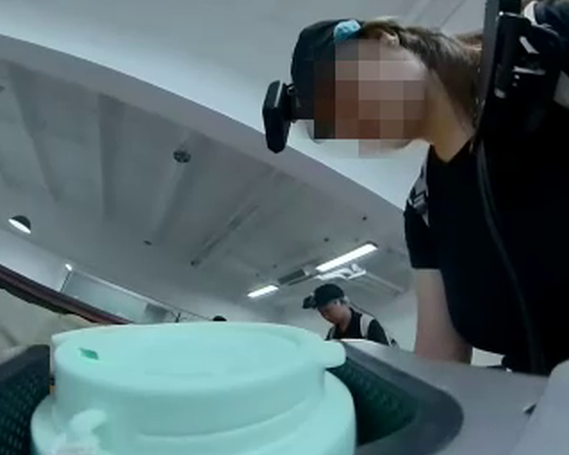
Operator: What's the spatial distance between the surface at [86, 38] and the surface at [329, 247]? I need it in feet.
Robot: 15.2 feet.
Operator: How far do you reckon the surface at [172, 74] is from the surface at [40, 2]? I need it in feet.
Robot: 4.4 feet.
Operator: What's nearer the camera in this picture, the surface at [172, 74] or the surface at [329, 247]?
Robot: The surface at [172, 74].
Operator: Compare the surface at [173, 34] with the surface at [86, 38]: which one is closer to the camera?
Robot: The surface at [86, 38].
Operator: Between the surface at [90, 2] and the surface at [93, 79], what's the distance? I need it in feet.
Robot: 2.9 feet.
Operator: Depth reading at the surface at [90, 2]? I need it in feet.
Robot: 4.1 feet.
